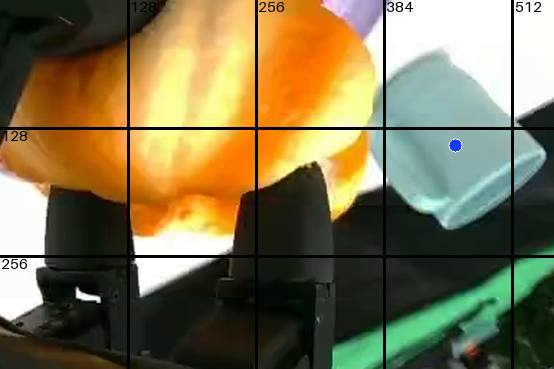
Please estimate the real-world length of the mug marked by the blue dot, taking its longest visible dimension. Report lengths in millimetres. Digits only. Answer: 118
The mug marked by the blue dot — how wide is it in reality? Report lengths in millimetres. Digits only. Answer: 84
